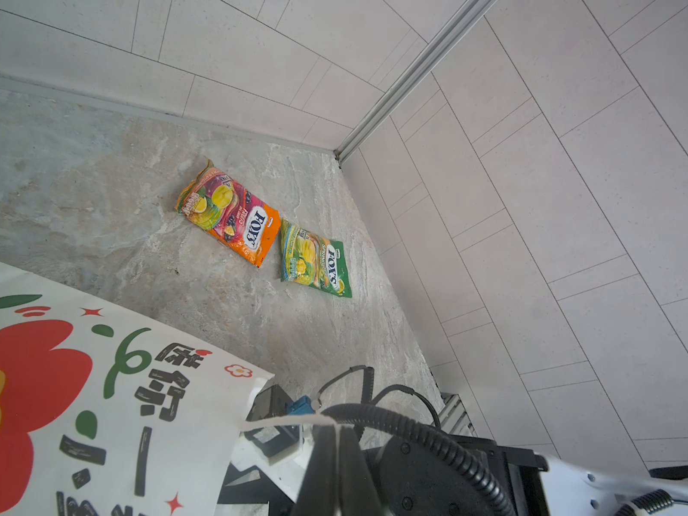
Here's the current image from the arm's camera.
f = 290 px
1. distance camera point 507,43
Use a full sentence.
The range from the camera to point 507,43 is 655mm.
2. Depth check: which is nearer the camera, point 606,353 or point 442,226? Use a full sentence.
Comparing point 606,353 with point 442,226, the nearer to the camera is point 606,353.
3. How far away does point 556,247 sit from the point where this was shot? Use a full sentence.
Point 556,247 lies at roughly 630mm from the camera.
